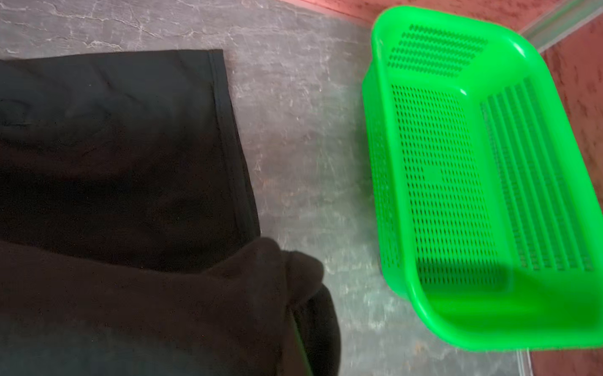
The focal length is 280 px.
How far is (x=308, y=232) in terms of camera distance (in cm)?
36.6

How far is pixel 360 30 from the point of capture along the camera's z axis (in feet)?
1.583

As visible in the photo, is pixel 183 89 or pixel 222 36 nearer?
pixel 183 89

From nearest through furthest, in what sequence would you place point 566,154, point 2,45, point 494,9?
1. point 2,45
2. point 566,154
3. point 494,9

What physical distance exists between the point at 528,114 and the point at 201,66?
46.2 cm

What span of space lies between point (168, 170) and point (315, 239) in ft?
0.642

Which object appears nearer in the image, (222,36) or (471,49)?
(222,36)

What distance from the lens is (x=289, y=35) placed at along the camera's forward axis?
433 millimetres

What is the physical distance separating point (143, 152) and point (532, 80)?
0.530 meters

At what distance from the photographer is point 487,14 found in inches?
19.80

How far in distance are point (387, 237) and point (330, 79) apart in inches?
9.15

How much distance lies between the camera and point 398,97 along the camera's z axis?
46.3 centimetres

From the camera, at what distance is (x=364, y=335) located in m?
0.360

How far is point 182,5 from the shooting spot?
1.255ft

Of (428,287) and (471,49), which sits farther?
(471,49)

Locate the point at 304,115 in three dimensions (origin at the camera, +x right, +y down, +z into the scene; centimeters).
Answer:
(0.2, -9.8, 40.6)

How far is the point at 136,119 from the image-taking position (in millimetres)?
317

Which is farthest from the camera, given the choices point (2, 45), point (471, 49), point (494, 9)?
point (494, 9)

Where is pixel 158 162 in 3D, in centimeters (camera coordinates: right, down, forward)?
(-17.0, -2.9, 31.6)

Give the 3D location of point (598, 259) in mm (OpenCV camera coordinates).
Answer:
(325, 71, 376)

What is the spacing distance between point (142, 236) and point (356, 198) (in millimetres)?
269

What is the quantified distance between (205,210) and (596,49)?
1.946 ft

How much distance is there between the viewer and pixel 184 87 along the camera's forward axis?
13.98 inches
